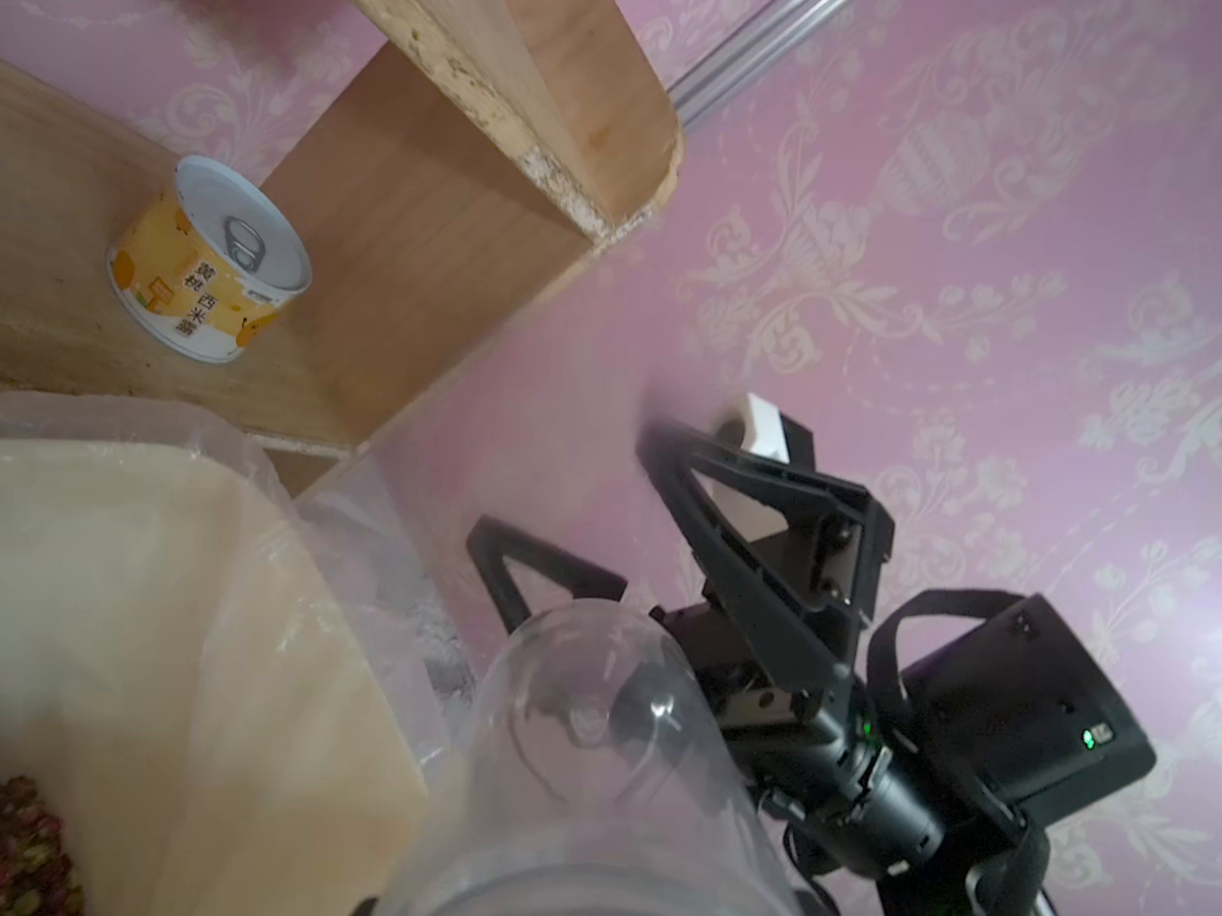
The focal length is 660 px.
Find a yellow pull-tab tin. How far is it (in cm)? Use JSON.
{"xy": [209, 274], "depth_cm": 32.5}
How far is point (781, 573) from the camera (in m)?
0.196
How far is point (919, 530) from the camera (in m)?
0.675
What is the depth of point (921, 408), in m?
0.664
